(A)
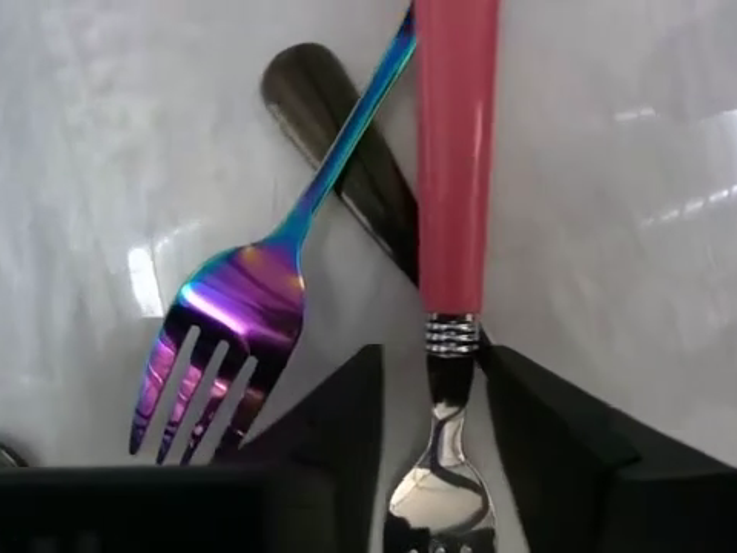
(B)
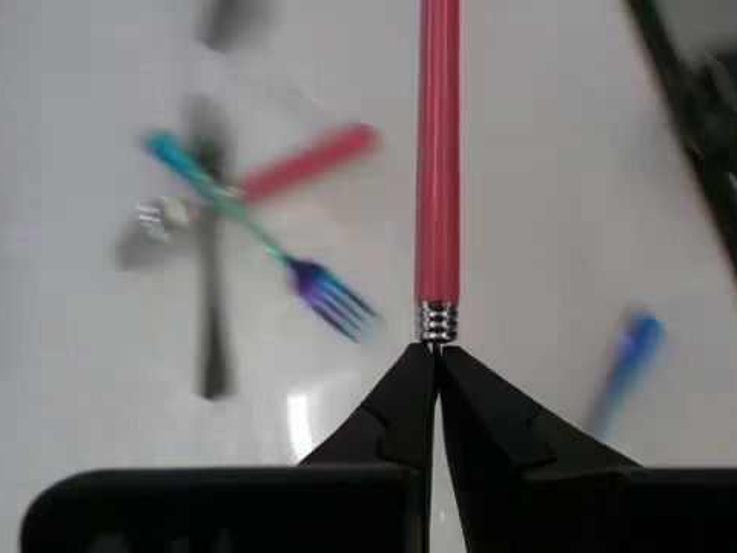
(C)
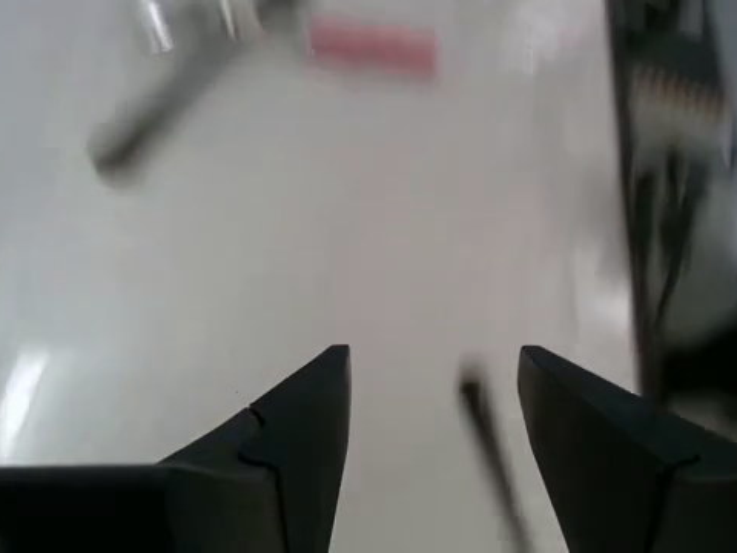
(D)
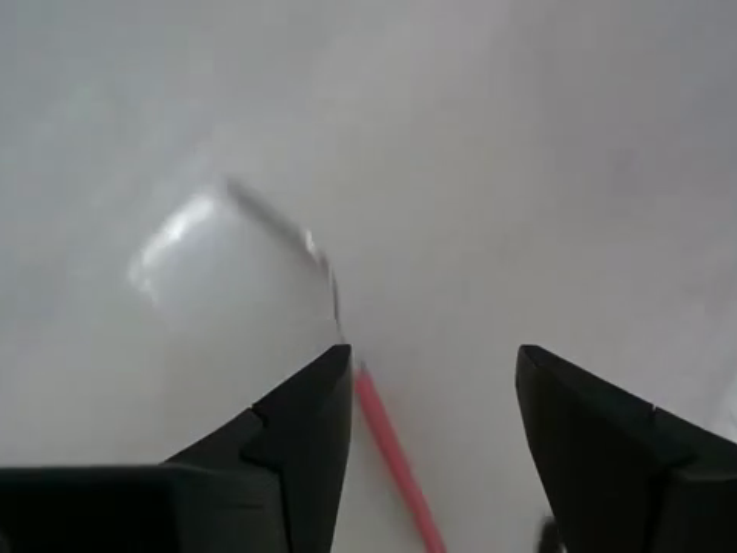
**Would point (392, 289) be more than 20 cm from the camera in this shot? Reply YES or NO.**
YES

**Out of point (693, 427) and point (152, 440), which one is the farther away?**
That would be point (152, 440).

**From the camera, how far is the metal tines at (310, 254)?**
Around 27.2 cm.

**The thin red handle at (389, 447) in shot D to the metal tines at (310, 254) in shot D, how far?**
Just about 11.3 cm.

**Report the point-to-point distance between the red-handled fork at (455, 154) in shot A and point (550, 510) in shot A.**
About 7.0 cm apart.

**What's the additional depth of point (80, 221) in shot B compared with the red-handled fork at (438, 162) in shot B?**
Roughly 25.4 cm.

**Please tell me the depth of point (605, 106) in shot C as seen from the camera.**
47.4 cm or so.

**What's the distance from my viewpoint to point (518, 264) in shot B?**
About 34.6 cm from the camera.

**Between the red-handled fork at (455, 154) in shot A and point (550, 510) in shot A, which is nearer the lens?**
Point (550, 510) in shot A sits closer.

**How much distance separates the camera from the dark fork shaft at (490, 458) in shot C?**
It's roughly 33.0 cm from the lens.

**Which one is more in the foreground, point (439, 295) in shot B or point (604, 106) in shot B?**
Looks like point (439, 295) in shot B.

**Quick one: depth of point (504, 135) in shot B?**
About 36.1 cm from the camera.

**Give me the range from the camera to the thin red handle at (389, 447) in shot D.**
The thin red handle at (389, 447) in shot D sits about 26.9 cm away.

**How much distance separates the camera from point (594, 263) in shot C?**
Approximately 40.7 cm.

